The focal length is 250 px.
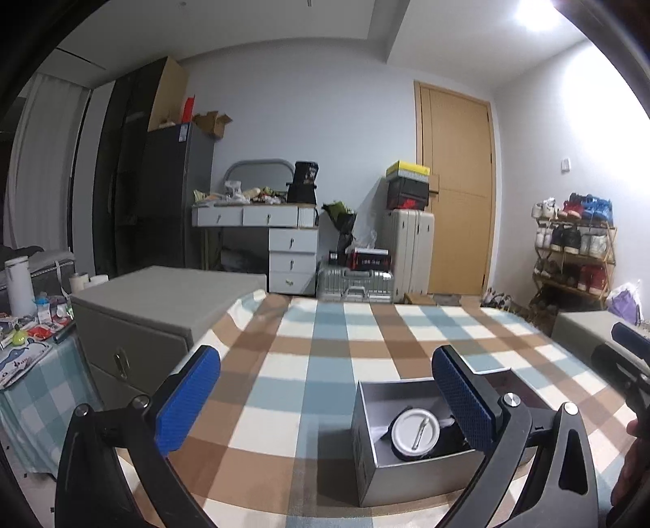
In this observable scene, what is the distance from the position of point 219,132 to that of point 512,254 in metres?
2.98

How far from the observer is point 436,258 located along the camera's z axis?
7.221 ft

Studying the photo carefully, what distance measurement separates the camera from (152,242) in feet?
5.47

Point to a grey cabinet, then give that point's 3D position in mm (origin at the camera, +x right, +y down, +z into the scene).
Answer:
(154,309), at (-302, 55, 365)

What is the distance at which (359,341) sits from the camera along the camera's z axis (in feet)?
1.38

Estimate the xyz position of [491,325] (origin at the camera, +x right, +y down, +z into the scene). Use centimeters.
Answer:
(39.0, 11.2, 48.9)

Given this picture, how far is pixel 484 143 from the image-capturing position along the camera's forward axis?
75.26 inches

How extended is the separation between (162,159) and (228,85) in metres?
1.07

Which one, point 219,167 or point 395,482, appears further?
point 219,167

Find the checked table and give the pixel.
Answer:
(325, 358)

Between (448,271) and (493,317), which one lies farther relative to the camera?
(448,271)

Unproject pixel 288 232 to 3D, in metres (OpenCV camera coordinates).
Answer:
(-0.259, -0.310, 1.698)

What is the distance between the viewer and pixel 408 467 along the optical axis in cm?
11.6

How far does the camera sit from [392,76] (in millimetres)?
1792

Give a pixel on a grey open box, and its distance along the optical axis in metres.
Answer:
(423, 475), 0.119 metres

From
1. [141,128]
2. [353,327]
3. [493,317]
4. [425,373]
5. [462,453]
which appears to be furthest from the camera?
[141,128]

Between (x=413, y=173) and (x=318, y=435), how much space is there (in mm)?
1828

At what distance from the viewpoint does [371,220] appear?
83.96 inches

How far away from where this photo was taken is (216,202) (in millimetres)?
1668

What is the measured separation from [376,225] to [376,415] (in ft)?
6.75
